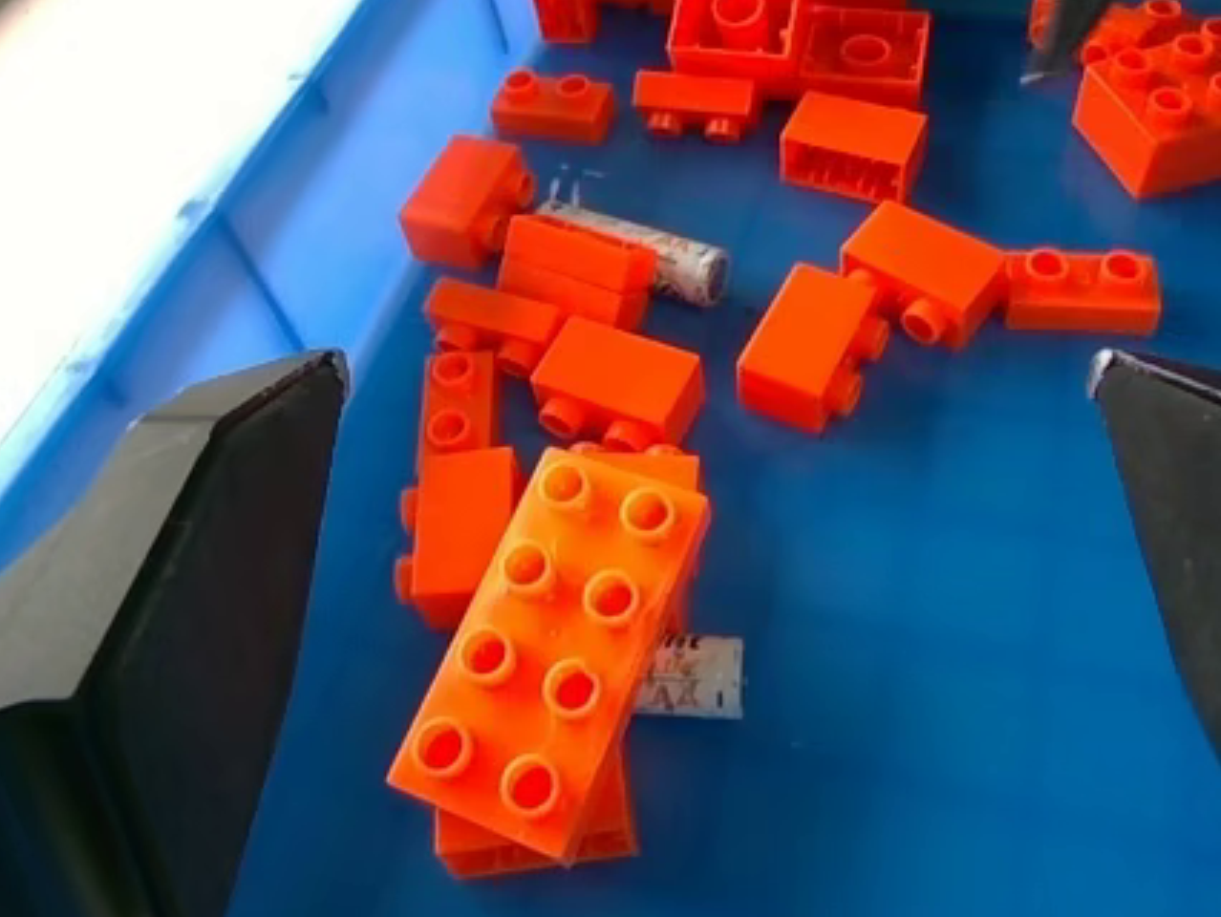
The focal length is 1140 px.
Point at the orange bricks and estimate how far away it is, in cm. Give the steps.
Pixel: (821, 41)
Endpoints: (805, 46), (927, 60)
Apparent span = sqrt((927 - 805)**2 + (60 - 46)**2) = 123 px
Actual span ~ 2.9 cm
Distance = focal length * actual span / apparent span = 1140 * 2.9 / 123 = 26.9 cm
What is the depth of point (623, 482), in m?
0.187
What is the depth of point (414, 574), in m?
0.198
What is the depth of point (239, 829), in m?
0.076
